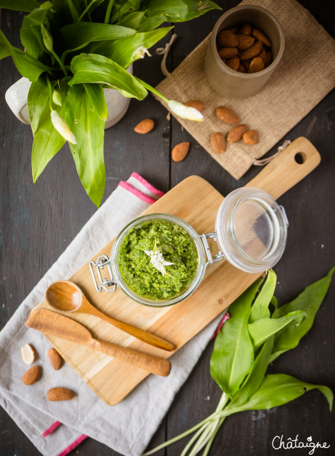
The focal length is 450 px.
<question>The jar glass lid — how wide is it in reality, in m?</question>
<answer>0.077 m</answer>
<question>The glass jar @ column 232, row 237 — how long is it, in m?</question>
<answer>0.175 m</answer>
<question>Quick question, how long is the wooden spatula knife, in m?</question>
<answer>0.132 m</answer>
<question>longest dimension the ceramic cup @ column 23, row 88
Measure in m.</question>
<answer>0.100 m</answer>
